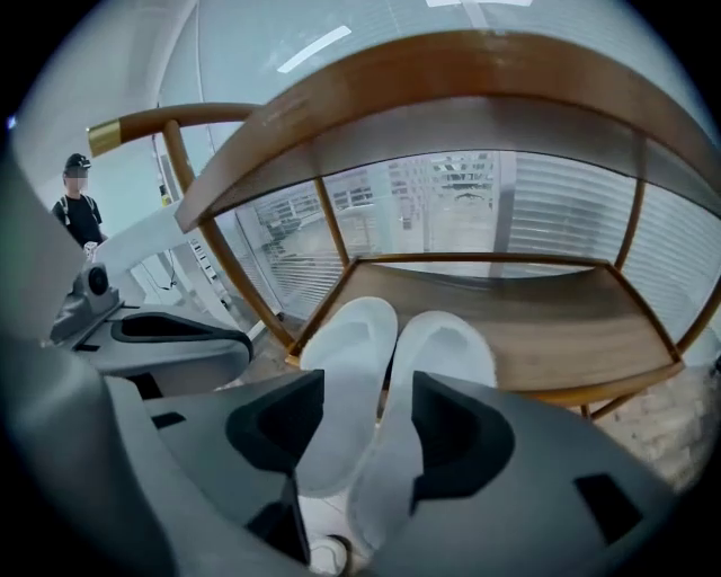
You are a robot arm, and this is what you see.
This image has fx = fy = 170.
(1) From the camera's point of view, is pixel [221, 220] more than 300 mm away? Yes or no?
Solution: yes
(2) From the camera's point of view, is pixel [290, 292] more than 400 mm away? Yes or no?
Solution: yes
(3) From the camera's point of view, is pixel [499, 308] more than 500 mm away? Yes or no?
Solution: no
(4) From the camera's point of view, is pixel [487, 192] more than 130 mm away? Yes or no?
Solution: yes
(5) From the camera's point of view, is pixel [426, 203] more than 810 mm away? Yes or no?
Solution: no
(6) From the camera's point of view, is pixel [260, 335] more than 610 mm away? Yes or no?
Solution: yes
